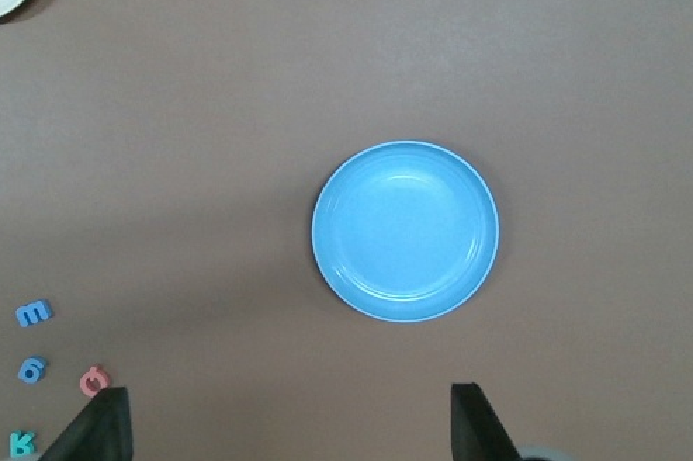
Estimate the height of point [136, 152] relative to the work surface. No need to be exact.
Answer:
0.00 m
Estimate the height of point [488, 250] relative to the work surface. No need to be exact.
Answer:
0.02 m
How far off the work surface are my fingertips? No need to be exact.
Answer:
0.44 m
